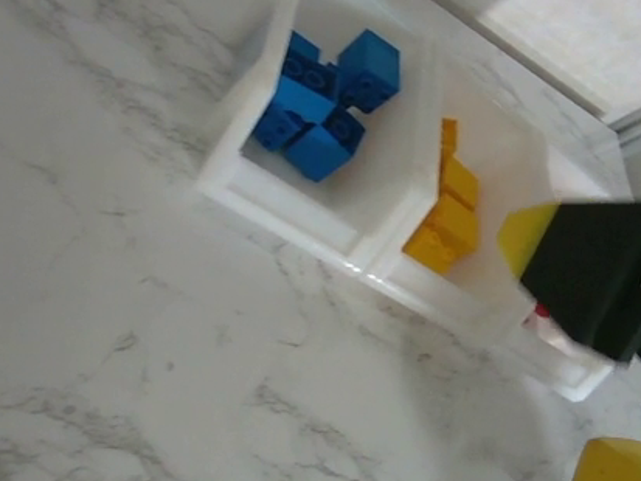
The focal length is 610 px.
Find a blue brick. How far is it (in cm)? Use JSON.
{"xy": [368, 62], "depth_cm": 39.6}
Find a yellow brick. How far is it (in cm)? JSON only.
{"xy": [458, 182], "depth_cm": 46.9}
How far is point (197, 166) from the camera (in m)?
0.372
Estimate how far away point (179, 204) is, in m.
0.355
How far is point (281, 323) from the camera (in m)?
0.370
